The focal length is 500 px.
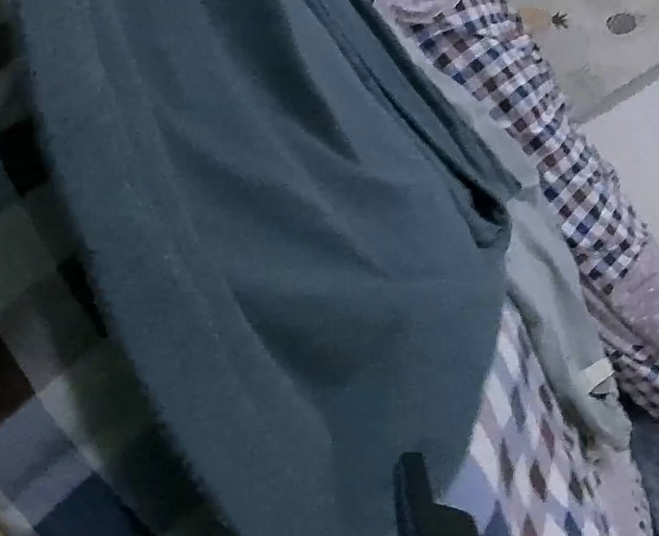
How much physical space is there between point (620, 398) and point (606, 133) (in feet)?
2.480

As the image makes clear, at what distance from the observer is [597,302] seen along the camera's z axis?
3.082 ft

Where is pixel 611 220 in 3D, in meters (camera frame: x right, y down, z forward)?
(0.580, -0.114, 0.922)

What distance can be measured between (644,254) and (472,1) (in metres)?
0.640

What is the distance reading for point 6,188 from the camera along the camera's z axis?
11.7 cm

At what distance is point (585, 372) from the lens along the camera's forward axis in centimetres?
53.4

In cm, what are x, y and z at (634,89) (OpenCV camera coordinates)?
(86.9, -55.3, 120.6)

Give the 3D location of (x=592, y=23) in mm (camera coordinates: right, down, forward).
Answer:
(743, -747, 1203)

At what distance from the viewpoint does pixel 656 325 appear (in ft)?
2.978

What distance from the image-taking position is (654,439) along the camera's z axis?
0.946 meters

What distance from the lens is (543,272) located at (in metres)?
0.635

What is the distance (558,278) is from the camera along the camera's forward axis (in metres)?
0.628

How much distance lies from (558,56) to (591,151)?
458 mm

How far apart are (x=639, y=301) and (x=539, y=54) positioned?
627 millimetres

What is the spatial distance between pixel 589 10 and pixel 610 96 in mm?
274

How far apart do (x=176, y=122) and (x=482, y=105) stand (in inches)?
31.65

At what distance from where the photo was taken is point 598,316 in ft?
3.117

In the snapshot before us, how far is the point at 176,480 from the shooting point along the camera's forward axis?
0.406 ft
